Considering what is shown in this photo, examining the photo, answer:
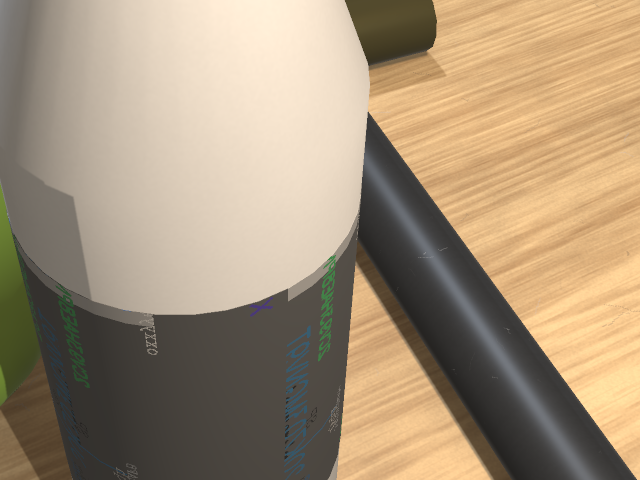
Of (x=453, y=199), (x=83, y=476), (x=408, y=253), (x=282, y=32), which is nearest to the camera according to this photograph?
(x=282, y=32)

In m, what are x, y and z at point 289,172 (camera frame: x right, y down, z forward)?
(-0.004, -0.010, 0.157)

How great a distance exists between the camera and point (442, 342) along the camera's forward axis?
0.291 m

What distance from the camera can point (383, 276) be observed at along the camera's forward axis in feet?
1.036

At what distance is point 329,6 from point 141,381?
69 millimetres

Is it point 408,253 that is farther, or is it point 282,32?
point 408,253

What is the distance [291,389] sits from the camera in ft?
0.640

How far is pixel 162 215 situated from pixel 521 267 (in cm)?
19.9

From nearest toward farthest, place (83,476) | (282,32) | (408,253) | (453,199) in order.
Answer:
(282,32) → (83,476) → (408,253) → (453,199)

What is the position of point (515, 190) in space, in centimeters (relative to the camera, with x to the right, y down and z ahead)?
(6.3, -1.6, 35.7)

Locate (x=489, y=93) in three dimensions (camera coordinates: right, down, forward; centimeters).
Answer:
(6.0, -5.1, 39.1)

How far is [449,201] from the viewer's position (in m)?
0.353

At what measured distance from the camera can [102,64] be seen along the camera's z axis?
145 millimetres

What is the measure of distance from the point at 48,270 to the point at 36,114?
30 millimetres

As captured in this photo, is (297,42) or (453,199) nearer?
(297,42)

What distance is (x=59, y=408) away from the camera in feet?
0.692

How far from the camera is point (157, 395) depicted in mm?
185

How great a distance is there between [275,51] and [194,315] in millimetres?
44

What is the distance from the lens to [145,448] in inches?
7.79

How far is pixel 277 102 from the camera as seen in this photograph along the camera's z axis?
15.2cm

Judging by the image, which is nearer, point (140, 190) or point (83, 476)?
point (140, 190)

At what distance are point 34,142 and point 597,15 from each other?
31.6 centimetres

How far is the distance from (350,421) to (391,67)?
152mm
